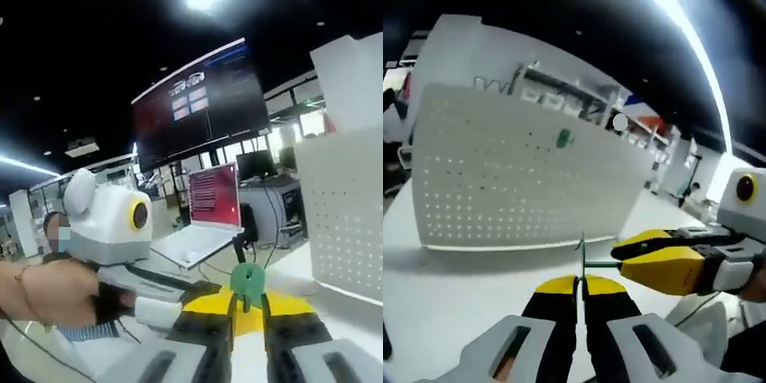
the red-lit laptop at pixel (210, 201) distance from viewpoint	84.0 centimeters.
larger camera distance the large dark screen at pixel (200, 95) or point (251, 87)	The large dark screen at pixel (200, 95).
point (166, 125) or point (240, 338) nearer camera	Point (240, 338).
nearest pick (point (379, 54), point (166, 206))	Point (379, 54).
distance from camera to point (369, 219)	25.8 centimeters.
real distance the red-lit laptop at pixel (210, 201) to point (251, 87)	47.6 centimeters.
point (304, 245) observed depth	65.1 centimeters.
